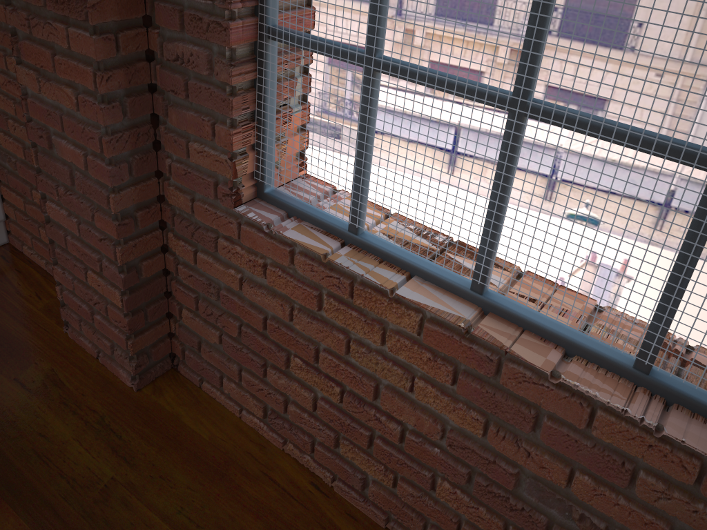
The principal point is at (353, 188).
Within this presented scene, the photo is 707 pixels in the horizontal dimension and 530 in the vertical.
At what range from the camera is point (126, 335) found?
5.62ft

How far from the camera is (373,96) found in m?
1.19

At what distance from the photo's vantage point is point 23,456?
1591 millimetres

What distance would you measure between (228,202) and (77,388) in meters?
0.85

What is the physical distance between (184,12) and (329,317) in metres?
0.74

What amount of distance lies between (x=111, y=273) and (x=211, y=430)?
1.72 feet

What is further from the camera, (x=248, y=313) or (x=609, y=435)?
(x=248, y=313)

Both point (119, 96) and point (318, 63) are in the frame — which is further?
point (318, 63)

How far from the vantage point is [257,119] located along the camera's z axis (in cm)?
140

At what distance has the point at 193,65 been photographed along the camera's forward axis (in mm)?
1349

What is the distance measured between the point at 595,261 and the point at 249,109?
4086mm

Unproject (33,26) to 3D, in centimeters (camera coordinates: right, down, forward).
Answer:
(-76, -39, 145)

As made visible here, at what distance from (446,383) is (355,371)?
0.82 feet

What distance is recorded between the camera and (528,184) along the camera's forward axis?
188 inches

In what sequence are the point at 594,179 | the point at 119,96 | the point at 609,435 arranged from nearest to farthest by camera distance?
the point at 609,435 → the point at 119,96 → the point at 594,179

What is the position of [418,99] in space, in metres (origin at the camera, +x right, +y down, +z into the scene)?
(0.53, -0.73, 4.92)

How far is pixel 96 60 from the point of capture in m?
1.33

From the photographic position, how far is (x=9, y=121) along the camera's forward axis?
80.2 inches

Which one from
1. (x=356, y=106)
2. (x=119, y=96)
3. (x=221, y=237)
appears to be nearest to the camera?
(x=119, y=96)

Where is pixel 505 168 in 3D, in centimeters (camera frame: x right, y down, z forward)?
(26, -3, 106)

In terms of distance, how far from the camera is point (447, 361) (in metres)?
1.20

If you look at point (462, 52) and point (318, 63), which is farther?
point (318, 63)

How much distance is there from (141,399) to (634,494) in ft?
4.39
